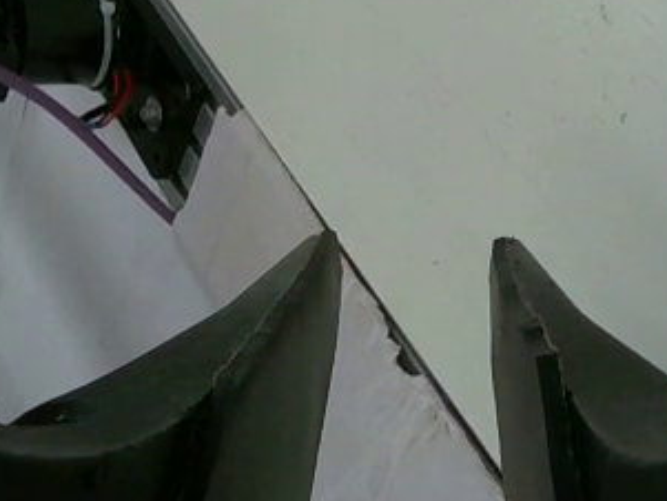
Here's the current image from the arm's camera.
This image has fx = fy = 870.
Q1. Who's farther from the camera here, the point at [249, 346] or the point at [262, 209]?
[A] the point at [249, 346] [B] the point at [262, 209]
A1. B

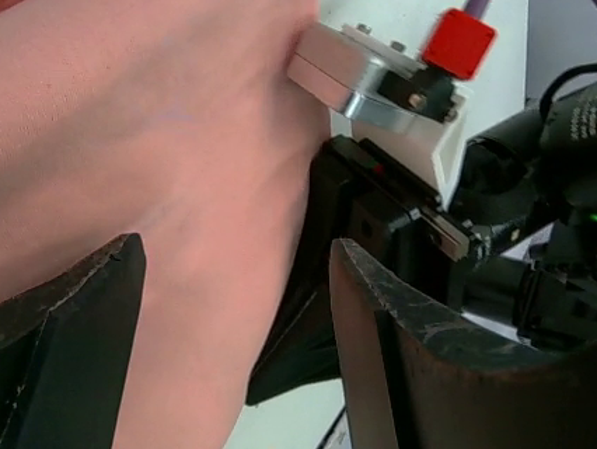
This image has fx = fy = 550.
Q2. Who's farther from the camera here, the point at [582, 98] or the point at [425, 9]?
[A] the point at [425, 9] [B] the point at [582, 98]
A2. A

